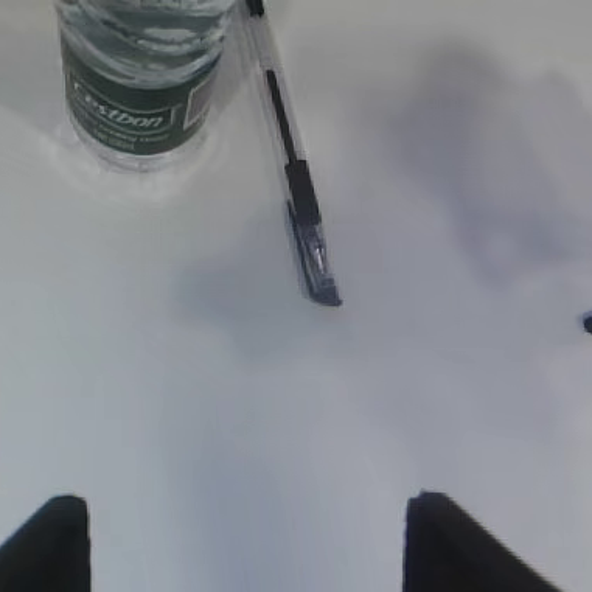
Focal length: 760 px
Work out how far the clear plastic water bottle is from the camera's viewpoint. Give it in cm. 25.5 centimeters
